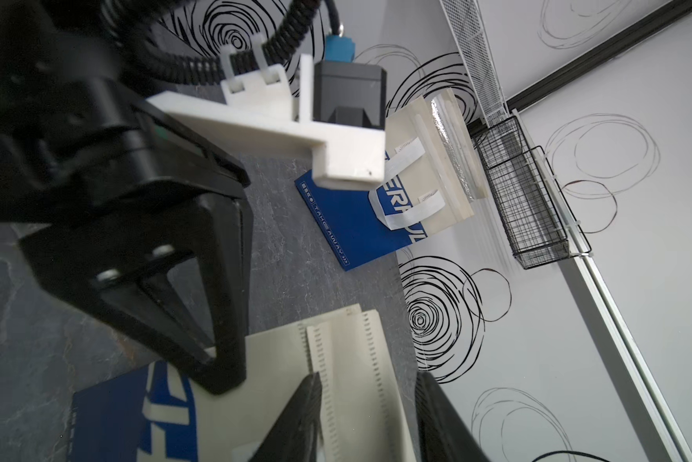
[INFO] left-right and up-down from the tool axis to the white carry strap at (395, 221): right 1.7 inches / down 3.7 inches
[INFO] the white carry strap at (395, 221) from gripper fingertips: 14.3 inches
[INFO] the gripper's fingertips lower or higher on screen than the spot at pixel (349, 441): higher
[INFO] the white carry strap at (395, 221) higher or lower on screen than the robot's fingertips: higher
